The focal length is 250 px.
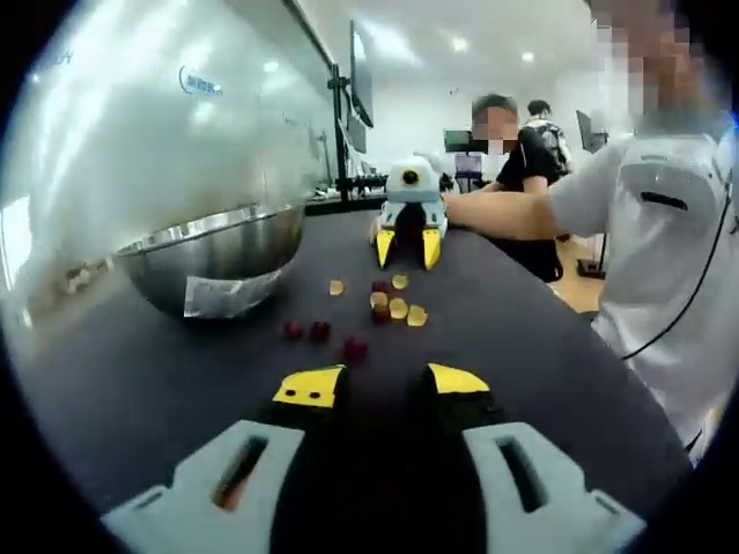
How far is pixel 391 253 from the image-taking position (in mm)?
324

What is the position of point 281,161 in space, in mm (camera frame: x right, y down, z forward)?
(-505, -653, 1218)

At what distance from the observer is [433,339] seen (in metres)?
0.164

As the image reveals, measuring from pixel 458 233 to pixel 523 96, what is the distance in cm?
390.1

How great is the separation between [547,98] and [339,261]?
4.293 meters

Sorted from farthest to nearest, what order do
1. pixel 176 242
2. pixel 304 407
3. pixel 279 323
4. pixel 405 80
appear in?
1. pixel 405 80
2. pixel 279 323
3. pixel 176 242
4. pixel 304 407

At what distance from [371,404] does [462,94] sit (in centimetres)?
392.0

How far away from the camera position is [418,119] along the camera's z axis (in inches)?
114.42

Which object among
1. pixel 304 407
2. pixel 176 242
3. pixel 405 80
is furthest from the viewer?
pixel 405 80

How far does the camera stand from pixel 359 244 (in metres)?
0.410

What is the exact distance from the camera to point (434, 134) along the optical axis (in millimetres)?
2966

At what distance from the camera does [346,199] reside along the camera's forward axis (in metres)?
1.199

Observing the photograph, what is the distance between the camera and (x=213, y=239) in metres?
0.131

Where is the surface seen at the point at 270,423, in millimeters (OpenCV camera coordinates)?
(-33, 49, 66)

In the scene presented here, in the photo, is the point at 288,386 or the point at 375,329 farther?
the point at 375,329

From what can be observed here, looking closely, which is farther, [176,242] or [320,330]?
[320,330]

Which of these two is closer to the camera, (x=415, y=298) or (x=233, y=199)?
(x=415, y=298)

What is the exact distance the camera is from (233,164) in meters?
0.778

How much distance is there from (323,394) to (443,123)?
3.725 metres

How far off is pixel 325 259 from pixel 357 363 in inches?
8.75

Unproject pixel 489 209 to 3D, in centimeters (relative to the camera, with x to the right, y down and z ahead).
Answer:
(21.4, -11.9, 38.7)

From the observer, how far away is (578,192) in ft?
0.802

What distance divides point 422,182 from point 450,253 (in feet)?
0.361
